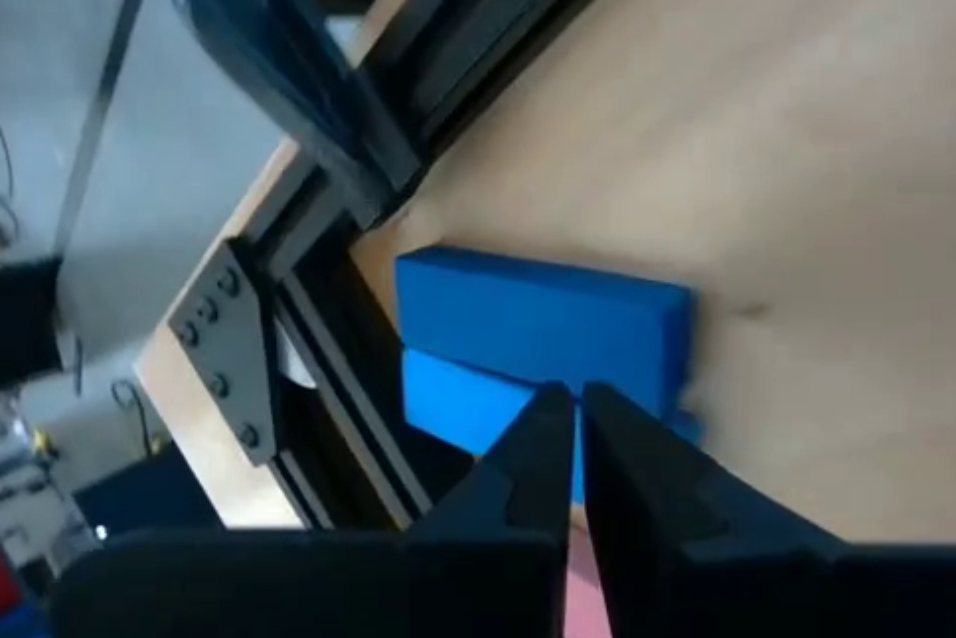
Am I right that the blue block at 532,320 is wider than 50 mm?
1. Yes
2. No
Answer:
2
